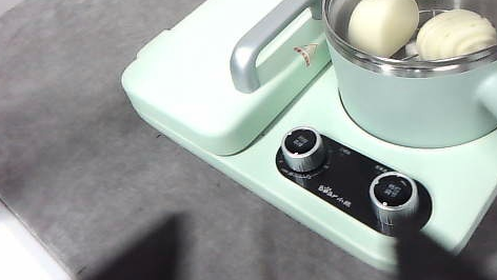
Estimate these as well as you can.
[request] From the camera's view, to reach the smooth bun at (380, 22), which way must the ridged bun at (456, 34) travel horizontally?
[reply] Left
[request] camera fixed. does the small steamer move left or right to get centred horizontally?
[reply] Left
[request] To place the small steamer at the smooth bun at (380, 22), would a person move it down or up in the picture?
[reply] Up
